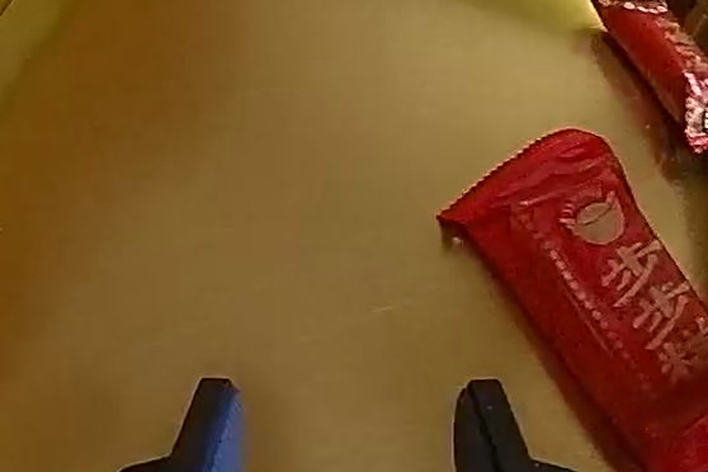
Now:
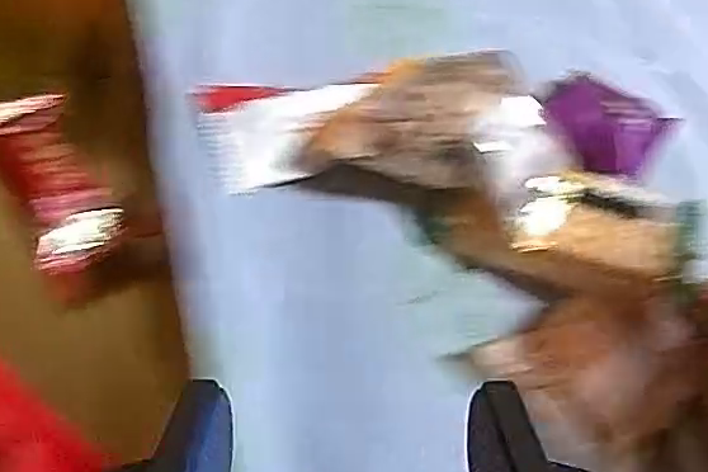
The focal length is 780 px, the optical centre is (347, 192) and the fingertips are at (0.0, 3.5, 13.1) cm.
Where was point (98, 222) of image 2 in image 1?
out of view
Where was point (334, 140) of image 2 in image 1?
out of view
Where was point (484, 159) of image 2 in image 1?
out of view
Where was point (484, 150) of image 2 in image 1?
out of view
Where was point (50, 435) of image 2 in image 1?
[682, 284]
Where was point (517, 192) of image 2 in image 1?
out of view
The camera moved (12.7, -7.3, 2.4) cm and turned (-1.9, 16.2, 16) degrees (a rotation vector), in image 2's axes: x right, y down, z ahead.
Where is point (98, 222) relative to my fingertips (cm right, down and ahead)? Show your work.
Match in image 1: out of view, so can't triangulate
Depth by eye ≈ 25.3 cm
Right of the camera ≈ -8.4 cm
Down from the camera ≈ 1.0 cm
From the fingertips = (right, down, depth) − fingertips = (-8.4, 1.0, 25.3) − (0.0, 3.5, 13.1) = (-8.4, -2.5, 12.2) cm
If I closed now, would that point be between the fingertips? no
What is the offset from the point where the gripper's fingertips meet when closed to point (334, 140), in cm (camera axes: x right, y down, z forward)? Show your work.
Match in image 1: out of view, so can't triangulate
Depth by eye ≈ 29.1 cm
Right of the camera = (x − centre x) × depth / focal length = (334 − 347) × 29.1 / 780 = -0.5 cm
Down from the camera = (y − centre y) × depth / focal length = (140 − 192) × 29.1 / 780 = -1.9 cm
From the fingertips = (right, down, depth) − fingertips = (-0.5, -1.9, 29.1) − (0.0, 3.5, 13.1) = (-0.5, -5.4, 16.0) cm
If I closed now, would that point be between the fingertips? no
